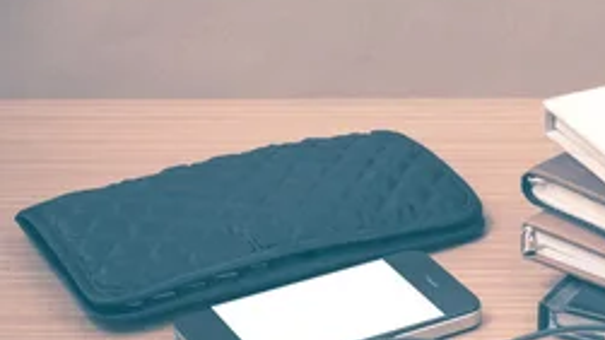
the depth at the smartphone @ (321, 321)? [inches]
41.1 inches.
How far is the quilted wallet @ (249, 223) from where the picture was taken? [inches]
43.2 inches.
